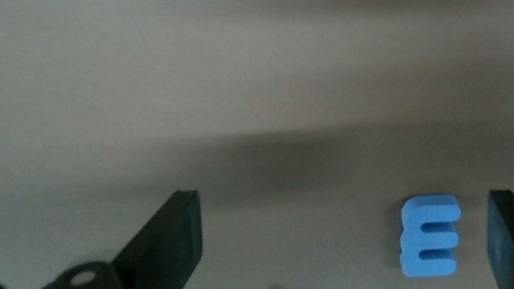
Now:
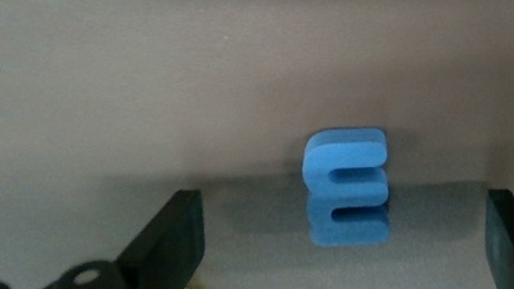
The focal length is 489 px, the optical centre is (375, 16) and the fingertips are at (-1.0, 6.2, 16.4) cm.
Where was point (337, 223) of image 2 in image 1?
[422, 260]
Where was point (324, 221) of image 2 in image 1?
[414, 259]
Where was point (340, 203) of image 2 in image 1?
[426, 246]
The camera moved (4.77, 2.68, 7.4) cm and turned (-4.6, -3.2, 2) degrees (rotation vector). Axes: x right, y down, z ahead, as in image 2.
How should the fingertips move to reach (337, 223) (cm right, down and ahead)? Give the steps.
Match in image 1: (422, 260)
Lens distortion: small
Without the rotation = (422, 260) rotated by (4.6, 3.2, -2) degrees = (455, 212)
Parallax in x = 455 - 337 = 118 px
Pixels from centre = 455 - 375 = 80 px
Depth = (focal length × move right - pixels from centre × move ahead) / parallax = (489 × 4.77 - 80 × 7.4) / 118 = (2332.53 - 592) / 118 = 1740.53 / 118 = 14.8 cm
Right of the camera = (x - centre x) × depth / focal length = (337 - 375) × 14.8 / 489 = -1.2 cm
Down from the camera = (y - centre y) × depth / focal length = (223 - 16) × 14.8 / 489 = 6.3 cm
Offset = (right, down, depth) - fingertips = (-1.2, 6.3, 14.8) - (-1.0, 6.2, 16.4) = (-0.2, 0.1, -1.6) cm
Between the fingers? yes
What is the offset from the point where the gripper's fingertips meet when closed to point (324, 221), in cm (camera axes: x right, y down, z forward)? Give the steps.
Match in image 1: (414, 259)
Lens distortion: small
Without the rotation = (414, 259) rotated by (4.6, 3.2, -2) degrees = (447, 211)
Parallax in x = 447 - 324 = 123 px
Pixels from centre = 447 - 375 = 72 px
Depth = (focal length × move right - pixels from centre × move ahead) / parallax = (489 × 4.77 - 72 × 7.4) / 123 = (2332.53 - 532.8) / 123 = 1799.73 / 123 = 14.6 cm
Right of the camera = (x - centre x) × depth / focal length = (324 - 375) × 14.6 / 489 = -1.5 cm
Down from the camera = (y - centre y) × depth / focal length = (221 - 16) × 14.6 / 489 = 6.1 cm
Offset = (right, down, depth) - fingertips = (-1.5, 6.1, 14.6) - (-1.0, 6.2, 16.4) = (-0.5, -0.1, -1.8) cm
Between the fingers? yes
